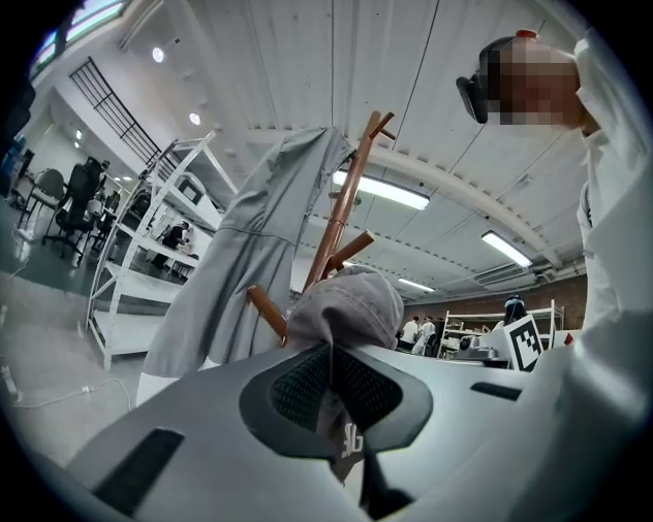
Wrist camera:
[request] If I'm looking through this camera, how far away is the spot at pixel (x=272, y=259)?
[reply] Depth: 0.7 feet.
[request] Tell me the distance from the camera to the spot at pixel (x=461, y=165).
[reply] The depth is 4.1 feet.
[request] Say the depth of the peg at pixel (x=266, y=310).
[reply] That's 0.7 feet.
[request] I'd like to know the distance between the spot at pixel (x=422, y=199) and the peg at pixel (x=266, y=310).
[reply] I'd say 6.4 feet.
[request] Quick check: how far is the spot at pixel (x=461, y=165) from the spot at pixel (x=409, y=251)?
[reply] Best guess: 7.3 feet.
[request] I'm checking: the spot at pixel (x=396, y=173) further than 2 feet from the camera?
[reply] yes
